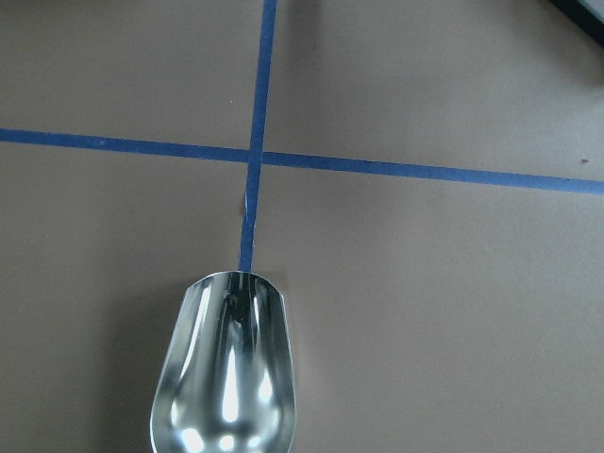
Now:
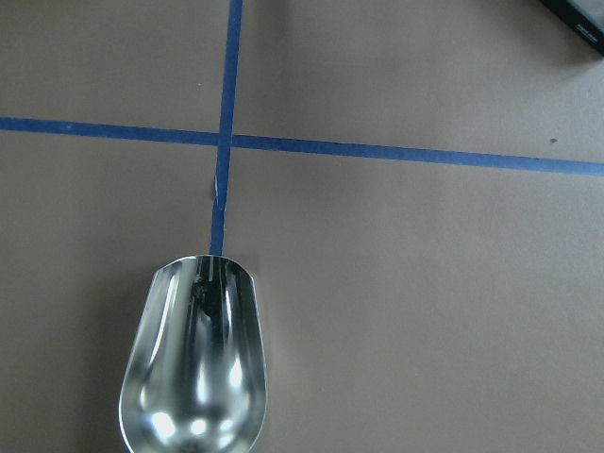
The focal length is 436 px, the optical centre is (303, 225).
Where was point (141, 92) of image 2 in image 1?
[173, 108]
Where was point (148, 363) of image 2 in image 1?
[179, 379]
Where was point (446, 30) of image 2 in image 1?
[478, 49]
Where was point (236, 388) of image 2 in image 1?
[265, 403]
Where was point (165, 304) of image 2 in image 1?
[196, 319]
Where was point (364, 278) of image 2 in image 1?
[392, 297]
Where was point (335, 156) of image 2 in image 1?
[365, 174]
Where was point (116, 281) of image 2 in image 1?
[146, 295]
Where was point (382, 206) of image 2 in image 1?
[411, 224]
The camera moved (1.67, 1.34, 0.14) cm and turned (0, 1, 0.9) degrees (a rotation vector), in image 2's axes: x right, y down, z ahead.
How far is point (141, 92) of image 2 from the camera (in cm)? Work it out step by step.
In image 1: (173, 108)
Lens distortion: small
Corrected for the turn = (173, 108) rotated by (0, -1, -0.9) degrees = (163, 109)
Shift in x = 163 - 141 = 22 px
Pixels from centre = 163 - 303 = -140 px
Depth = (focal length · move right - pixels from centre · move ahead) / shift = (436 · 1.67 - (-140) · 0.14) / 22 = (728.12 - (-19.6)) / 22 = 747.72 / 22 = 34.0 cm
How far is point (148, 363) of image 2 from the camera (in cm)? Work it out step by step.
In image 1: (179, 379)
Lens distortion: small
Corrected for the turn = (179, 379) rotated by (0, -1, -0.9) degrees = (173, 382)
Shift in x = 173 - 148 = 25 px
Pixels from centre = 173 - 303 = -130 px
Depth = (focal length · move right - pixels from centre · move ahead) / shift = (436 · 1.67 - (-130) · 0.14) / 25 = (728.12 - (-18.2)) / 25 = 746.32 / 25 = 29.9 cm
